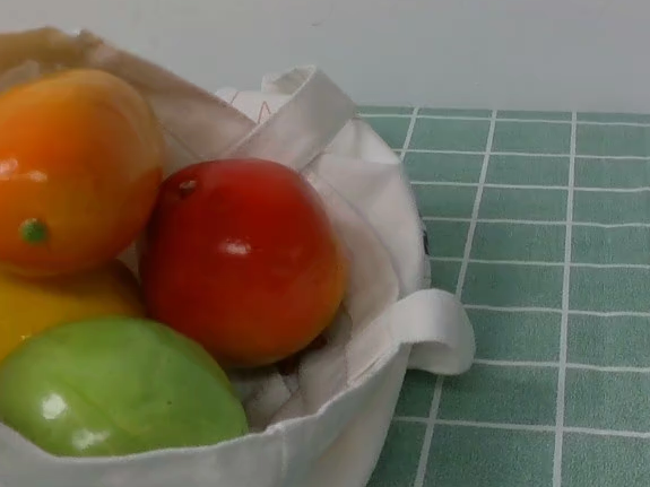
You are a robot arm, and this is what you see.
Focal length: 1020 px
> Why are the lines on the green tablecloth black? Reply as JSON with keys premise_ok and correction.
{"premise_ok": false, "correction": "the lines on the green tablecloth are white"}
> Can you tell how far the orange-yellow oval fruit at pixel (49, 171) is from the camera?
0.309m
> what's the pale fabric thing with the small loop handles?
It's a white cloth bag or soft basket.
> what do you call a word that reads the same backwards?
It's called a palindrome.
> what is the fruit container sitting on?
a checked cloth
